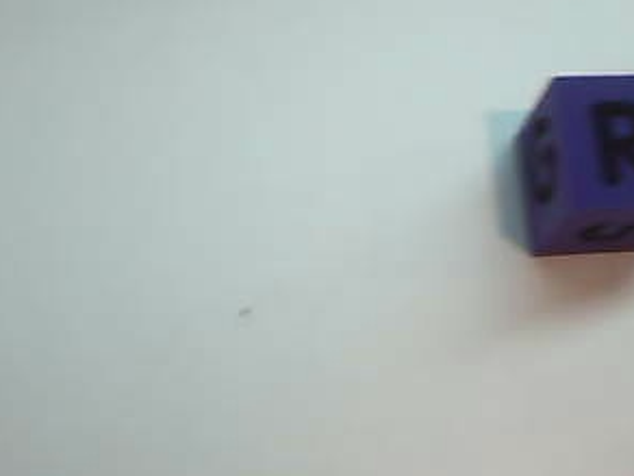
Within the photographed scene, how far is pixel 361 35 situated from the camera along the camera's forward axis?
38.5 centimetres

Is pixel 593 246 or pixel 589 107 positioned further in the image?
pixel 593 246

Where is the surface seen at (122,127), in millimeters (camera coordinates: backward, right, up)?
(-367, -69, 40)

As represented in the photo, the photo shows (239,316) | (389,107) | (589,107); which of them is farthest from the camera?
(389,107)

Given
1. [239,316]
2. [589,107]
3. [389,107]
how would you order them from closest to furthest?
1. [589,107]
2. [239,316]
3. [389,107]

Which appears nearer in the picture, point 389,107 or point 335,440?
point 335,440

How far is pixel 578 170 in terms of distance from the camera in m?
0.319

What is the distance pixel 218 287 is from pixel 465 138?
0.109 metres

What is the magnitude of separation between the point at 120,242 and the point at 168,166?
3.2 centimetres

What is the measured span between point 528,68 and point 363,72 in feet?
0.219

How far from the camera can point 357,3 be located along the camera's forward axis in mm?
390

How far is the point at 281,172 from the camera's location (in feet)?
1.201

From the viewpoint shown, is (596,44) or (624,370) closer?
(624,370)

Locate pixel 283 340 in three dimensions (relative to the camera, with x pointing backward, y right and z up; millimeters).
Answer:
(-347, -11, -35)

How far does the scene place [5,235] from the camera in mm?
353

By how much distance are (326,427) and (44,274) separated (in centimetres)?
10.7

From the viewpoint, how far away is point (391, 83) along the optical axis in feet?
1.247

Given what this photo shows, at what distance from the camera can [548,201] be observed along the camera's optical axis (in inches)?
13.32

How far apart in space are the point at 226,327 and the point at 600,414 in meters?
0.136

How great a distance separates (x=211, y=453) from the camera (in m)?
0.334

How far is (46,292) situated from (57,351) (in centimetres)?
2.0

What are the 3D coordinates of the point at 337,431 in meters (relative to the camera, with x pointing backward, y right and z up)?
(-0.339, 0.007, -0.066)

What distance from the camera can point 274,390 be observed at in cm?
34.2
